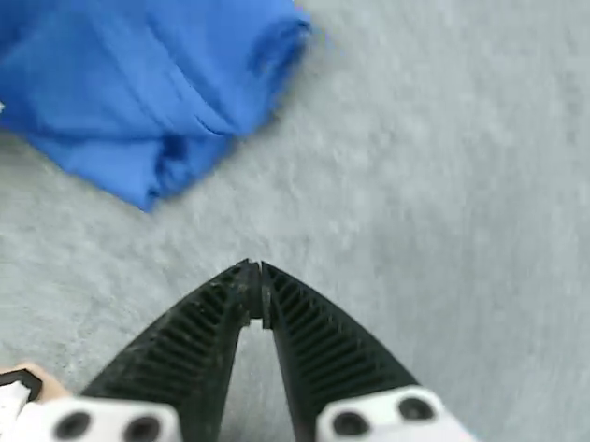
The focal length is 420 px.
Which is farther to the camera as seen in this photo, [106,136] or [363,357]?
[106,136]

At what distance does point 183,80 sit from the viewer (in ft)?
0.728

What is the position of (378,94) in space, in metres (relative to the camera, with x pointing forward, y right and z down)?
(0.246, 0.048, -0.073)

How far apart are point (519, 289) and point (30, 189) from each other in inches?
12.31

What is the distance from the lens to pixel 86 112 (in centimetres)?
21.8

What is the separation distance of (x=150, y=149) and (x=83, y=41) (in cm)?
6.0

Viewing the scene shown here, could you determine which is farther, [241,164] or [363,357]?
[241,164]

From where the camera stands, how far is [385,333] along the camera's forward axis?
11.36 inches

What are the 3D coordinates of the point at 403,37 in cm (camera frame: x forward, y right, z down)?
(24.1, 6.1, -10.4)

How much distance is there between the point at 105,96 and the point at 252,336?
0.538 feet

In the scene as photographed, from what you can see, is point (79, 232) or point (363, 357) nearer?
point (363, 357)

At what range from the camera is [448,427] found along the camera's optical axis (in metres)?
0.074

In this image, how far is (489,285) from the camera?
0.293 meters

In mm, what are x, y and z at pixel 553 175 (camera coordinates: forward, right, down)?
(280, 168, -30)

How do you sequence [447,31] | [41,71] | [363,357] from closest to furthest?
[363,357] → [41,71] → [447,31]

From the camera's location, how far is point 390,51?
241mm

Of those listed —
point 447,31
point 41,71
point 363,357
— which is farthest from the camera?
point 447,31

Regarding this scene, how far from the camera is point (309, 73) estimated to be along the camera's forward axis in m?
0.237

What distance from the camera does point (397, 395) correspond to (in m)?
0.079

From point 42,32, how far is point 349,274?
0.698 feet

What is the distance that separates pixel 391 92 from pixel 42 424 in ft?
0.753

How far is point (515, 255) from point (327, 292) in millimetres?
131

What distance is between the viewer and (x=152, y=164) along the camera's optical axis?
0.759ft
